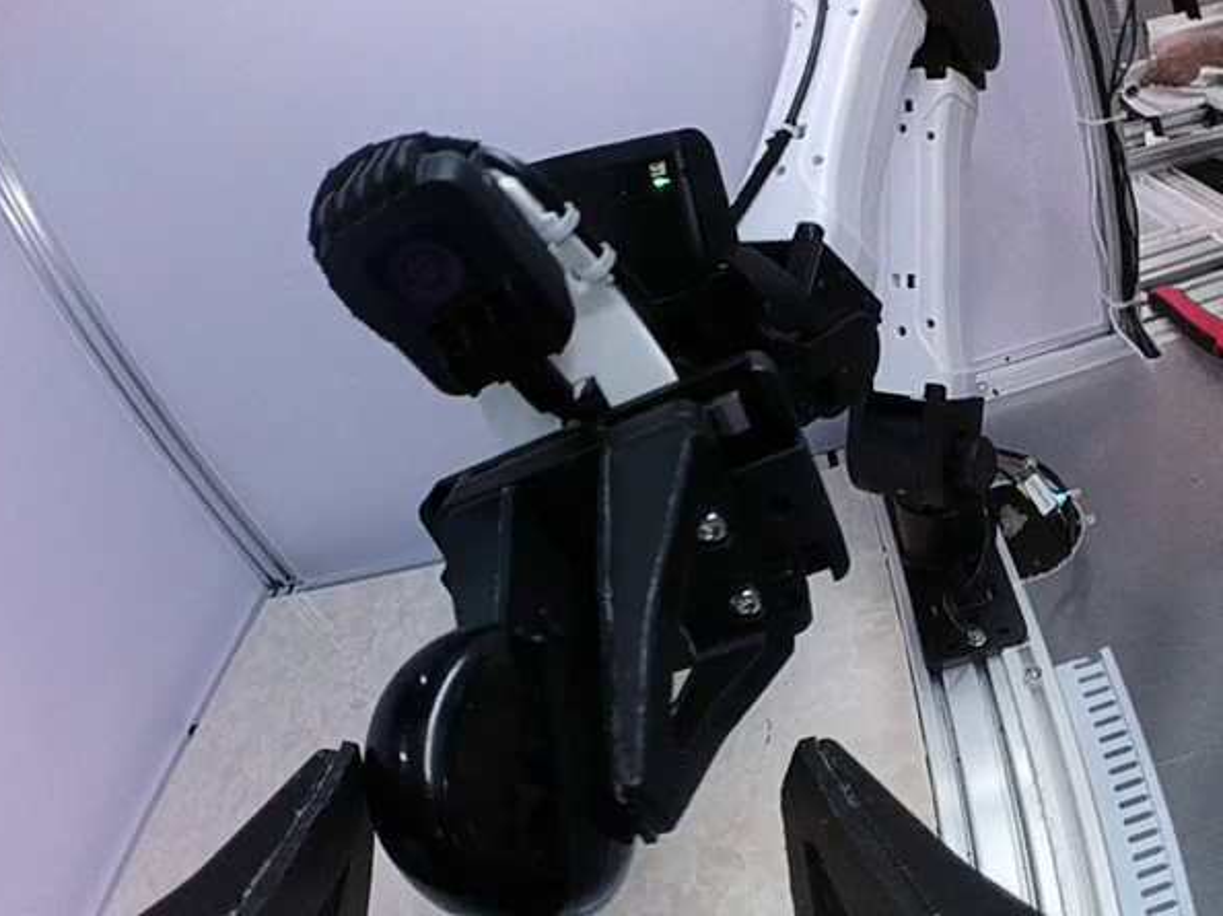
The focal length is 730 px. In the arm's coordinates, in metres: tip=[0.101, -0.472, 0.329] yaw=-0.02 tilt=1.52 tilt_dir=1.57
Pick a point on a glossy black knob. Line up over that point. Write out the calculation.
Glossy black knob: at (484, 772)
Where the gripper would land: (586, 795)
Offset right in the image ≈ -0.009 m
Offset up in the image ≈ -0.001 m
Image right, in the arm's axes = (cos(yaw), sin(yaw)) = (cos(-0.02), sin(-0.02)) = (1.000, -0.020)
Image up, in the arm's axes = (-sin(yaw), cos(yaw)) = (0.020, 1.000)
Move = offset right × image right + offset up × image up = -0.009 × (1.000, -0.020) + (-0.001) × (0.020, 1.000) = (-0.009, -0.001) m
New position = tip + move = (0.101, -0.472) + (-0.009, -0.001) = (0.092, -0.473) m
Length of the move = √((-0.009)² + (-0.001)²) = 0.009 m
Already lined up (within 0.02 m)? 0.009 < 0.02, so yes
